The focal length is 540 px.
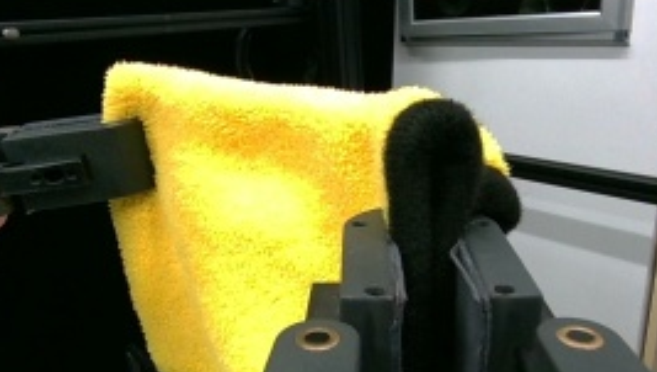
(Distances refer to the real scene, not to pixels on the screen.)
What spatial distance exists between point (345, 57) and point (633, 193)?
76.2 cm

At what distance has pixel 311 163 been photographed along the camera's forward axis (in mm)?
147

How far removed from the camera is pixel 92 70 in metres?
1.179

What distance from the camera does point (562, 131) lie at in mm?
1263

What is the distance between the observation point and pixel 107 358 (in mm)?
1503

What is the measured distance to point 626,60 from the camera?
1.118m

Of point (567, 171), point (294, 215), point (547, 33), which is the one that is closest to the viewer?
point (294, 215)

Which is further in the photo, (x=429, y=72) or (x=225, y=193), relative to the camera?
(x=429, y=72)

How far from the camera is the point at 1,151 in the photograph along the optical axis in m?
0.166

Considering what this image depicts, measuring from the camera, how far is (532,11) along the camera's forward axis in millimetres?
1236

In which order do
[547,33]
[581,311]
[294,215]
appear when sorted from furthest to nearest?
[581,311] → [547,33] → [294,215]

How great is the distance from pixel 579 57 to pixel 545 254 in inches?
20.39

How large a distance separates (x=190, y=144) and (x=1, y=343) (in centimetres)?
140.2

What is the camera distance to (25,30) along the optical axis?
982mm

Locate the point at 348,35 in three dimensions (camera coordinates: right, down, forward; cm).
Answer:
(5.3, -37.3, 135.8)

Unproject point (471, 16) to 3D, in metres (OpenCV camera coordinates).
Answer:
(0.364, -0.429, 1.357)

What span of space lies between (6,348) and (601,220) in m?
1.469

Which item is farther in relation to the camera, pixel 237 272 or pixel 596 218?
pixel 596 218

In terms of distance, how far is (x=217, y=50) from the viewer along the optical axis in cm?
135.3

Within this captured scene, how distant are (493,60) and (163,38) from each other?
0.799m

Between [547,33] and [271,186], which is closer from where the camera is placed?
[271,186]

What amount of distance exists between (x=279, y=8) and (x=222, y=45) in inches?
6.53

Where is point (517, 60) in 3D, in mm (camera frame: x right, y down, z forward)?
(469, -309, 1305)
